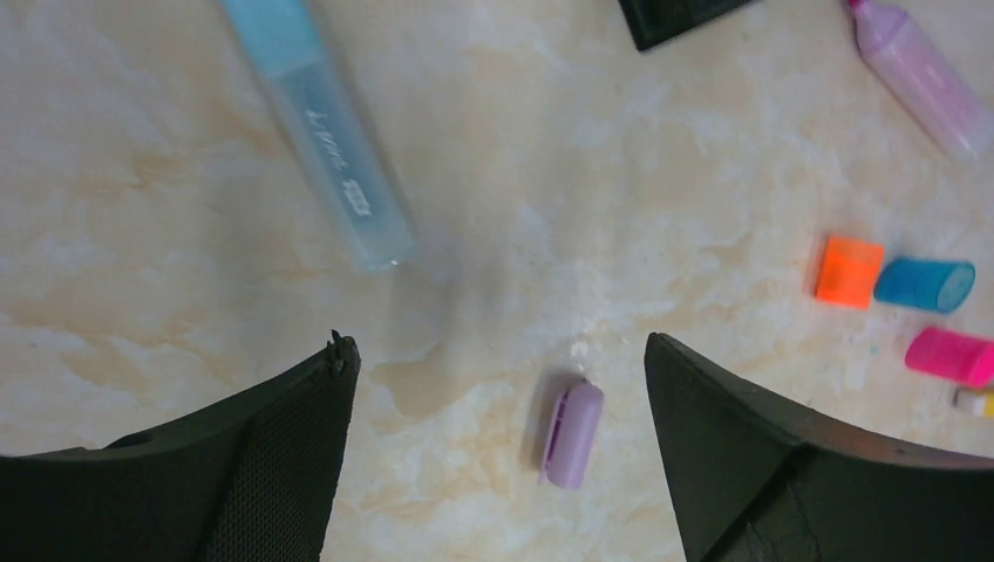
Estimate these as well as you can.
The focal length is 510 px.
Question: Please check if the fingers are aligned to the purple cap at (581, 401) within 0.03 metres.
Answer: Nope.

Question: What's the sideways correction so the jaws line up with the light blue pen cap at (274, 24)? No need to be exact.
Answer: About 0.07 metres to the left.

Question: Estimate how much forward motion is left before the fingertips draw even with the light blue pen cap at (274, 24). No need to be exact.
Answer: Approximately 0.09 metres.

